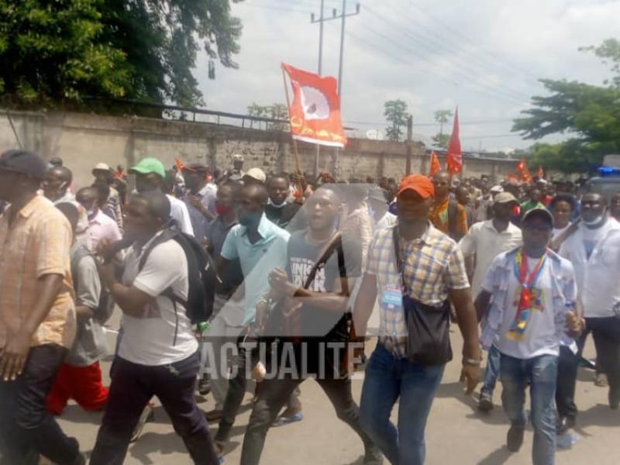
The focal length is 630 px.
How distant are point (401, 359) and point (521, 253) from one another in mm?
1152

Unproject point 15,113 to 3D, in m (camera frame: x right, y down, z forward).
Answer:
(-6.62, -2.67, 14.05)

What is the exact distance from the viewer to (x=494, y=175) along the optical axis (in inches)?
1308

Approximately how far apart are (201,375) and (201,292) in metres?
1.96

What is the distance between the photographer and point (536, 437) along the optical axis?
3.40 metres

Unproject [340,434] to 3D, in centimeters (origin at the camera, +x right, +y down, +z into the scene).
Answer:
(21, 139, 431)

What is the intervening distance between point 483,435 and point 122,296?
111 inches

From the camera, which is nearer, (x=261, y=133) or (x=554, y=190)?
(x=554, y=190)

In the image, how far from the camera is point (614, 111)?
76.4 feet

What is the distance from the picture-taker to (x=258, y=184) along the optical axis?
175 inches

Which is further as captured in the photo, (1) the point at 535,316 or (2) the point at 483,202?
(2) the point at 483,202

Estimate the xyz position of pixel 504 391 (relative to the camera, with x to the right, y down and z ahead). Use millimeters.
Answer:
(1160, 952, 3740)

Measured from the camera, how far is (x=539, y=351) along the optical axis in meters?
3.48

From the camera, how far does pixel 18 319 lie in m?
2.89

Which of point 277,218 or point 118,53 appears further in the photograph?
point 118,53

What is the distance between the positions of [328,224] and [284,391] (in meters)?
0.91

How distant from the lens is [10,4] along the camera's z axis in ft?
47.6

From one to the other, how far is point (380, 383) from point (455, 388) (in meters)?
2.40

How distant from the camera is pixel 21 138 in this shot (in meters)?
14.2

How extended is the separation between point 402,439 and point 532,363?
98 cm

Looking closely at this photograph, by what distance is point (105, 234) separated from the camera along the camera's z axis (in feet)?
15.8

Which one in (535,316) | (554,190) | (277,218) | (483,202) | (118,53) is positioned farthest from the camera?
(118,53)

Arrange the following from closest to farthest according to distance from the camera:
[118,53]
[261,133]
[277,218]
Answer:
[277,218]
[118,53]
[261,133]
